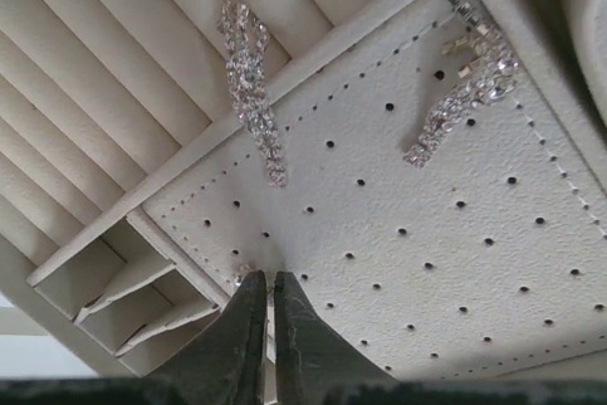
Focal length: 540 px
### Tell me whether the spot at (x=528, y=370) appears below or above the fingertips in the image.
Below

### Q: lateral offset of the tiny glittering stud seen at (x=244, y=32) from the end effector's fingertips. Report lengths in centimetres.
Left 0.5 centimeters

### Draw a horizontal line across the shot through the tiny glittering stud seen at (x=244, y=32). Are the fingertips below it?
Yes

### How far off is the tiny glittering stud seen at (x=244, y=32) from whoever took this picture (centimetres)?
Approx. 11.4 centimeters

